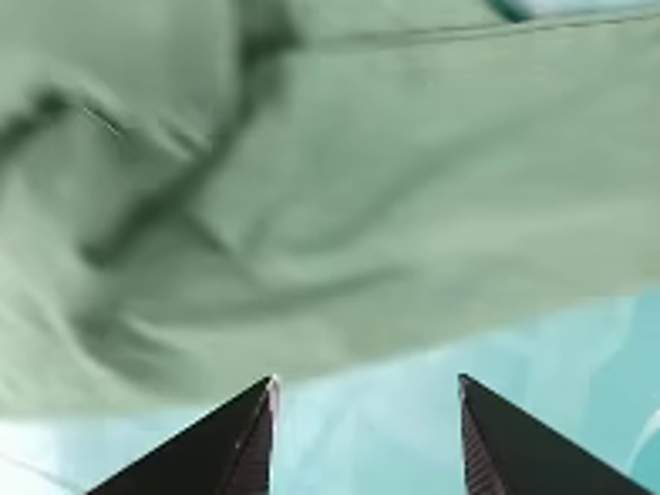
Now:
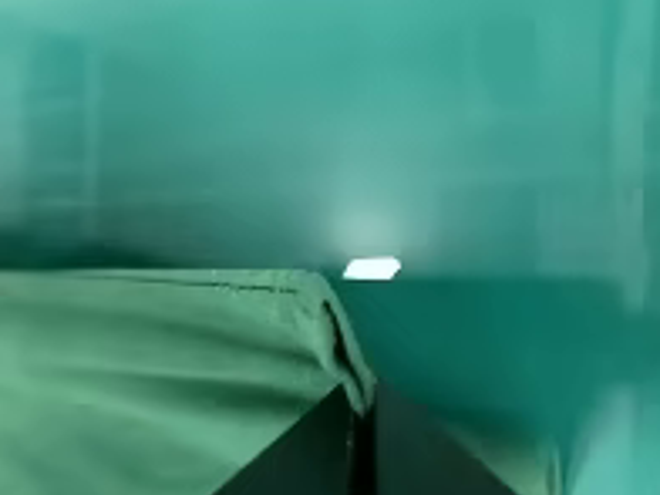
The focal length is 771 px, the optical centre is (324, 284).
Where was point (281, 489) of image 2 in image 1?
on the gripper
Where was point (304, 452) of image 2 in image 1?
on the gripper
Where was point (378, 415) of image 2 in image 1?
on the gripper
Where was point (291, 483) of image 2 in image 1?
on the gripper
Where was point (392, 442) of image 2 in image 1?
on the gripper
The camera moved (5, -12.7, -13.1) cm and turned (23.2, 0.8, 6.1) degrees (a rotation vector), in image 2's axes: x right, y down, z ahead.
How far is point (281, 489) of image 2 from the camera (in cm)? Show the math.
Match in image 1: it moves with the camera, so can't triangulate
Depth by eye ~ 11.2 cm
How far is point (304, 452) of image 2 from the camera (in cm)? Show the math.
Match in image 1: it moves with the camera, so can't triangulate
Depth by eye ~ 12.7 cm
